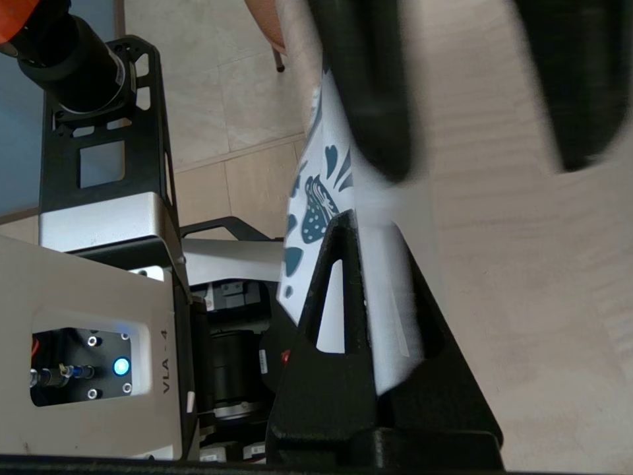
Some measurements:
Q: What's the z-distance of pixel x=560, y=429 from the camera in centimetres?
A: Pixel x=560, y=429 sits about 20.1 cm away.
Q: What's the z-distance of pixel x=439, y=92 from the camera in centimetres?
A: Pixel x=439, y=92 sits about 27.1 cm away.
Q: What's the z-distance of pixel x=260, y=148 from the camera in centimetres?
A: Pixel x=260, y=148 sits about 126.2 cm away.
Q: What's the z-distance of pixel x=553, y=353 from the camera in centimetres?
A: Pixel x=553, y=353 sits about 21.3 cm away.
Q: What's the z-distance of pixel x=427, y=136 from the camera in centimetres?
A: Pixel x=427, y=136 sits about 26.2 cm away.
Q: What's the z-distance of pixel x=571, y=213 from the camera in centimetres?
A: Pixel x=571, y=213 sits about 23.3 cm away.
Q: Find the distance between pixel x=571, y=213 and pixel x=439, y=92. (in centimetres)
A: It's about 10.9 cm.
